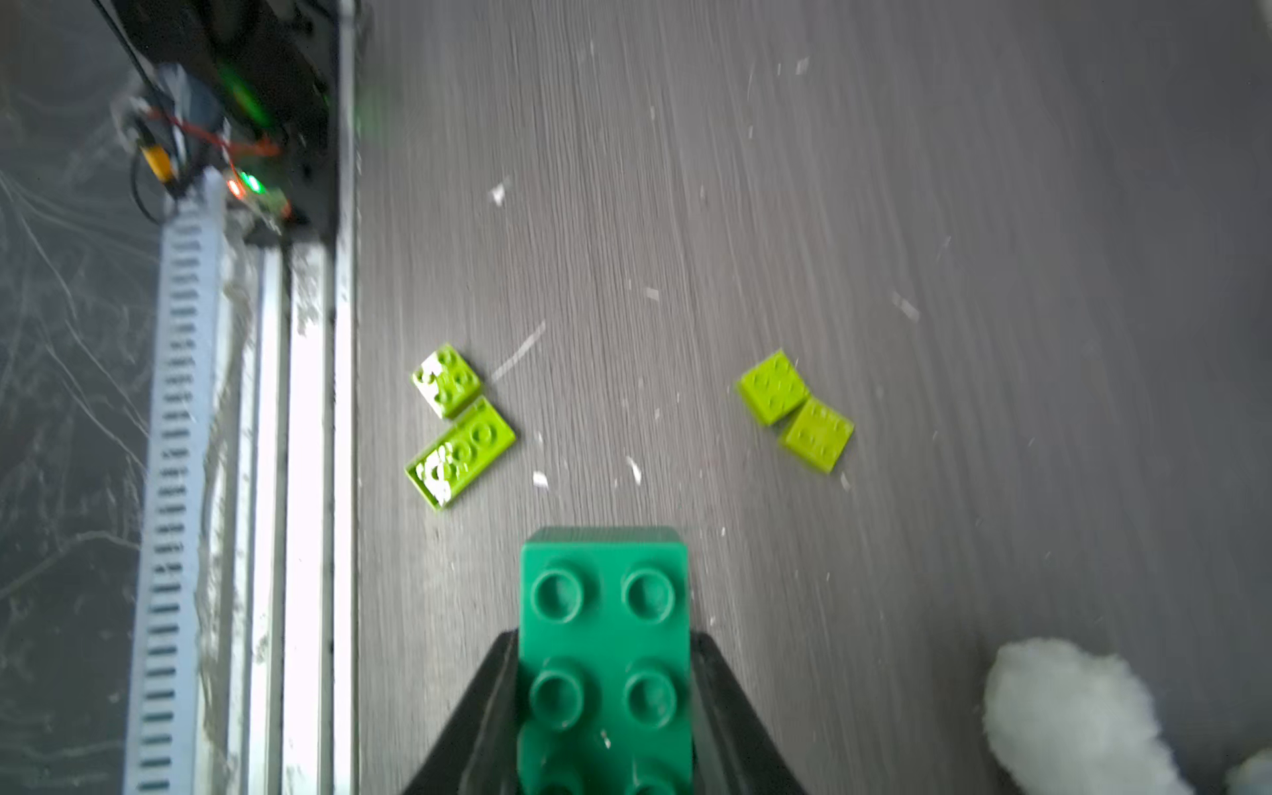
Question: Where the small lime brick at (x=444, y=376) is the reference, is the lime-green square brick at (x=819, y=432) right or left of it in the photo?
(A) left
(B) right
Answer: B

Question: Is the small lime brick at (x=444, y=376) too wide for a 0.58 inches grip?
(A) No
(B) Yes
Answer: B

Question: Do you think the lime-green square brick at (x=819, y=432) is too wide for the gripper fingers if they open to 3 inches?
(A) No
(B) Yes
Answer: A

